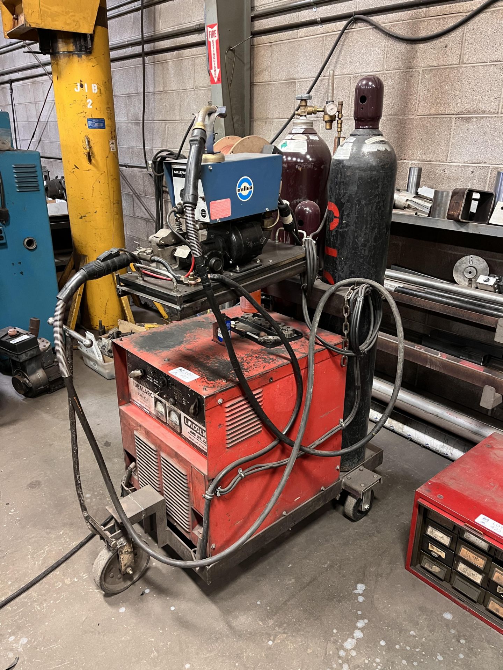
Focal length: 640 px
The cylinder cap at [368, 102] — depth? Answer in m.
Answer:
2.209 meters
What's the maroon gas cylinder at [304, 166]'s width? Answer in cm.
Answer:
19.0 centimeters
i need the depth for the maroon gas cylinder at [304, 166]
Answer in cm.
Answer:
255.2 centimeters
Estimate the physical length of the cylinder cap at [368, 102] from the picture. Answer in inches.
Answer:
7.3 inches
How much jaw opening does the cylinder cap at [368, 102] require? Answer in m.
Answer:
0.093 meters
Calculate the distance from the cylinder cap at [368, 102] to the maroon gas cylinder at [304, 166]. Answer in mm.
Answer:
414 millimeters
